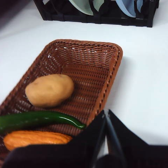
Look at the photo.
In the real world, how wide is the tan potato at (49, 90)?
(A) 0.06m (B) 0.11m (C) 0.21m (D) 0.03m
(A)
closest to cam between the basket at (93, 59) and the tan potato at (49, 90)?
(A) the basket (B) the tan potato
(B)
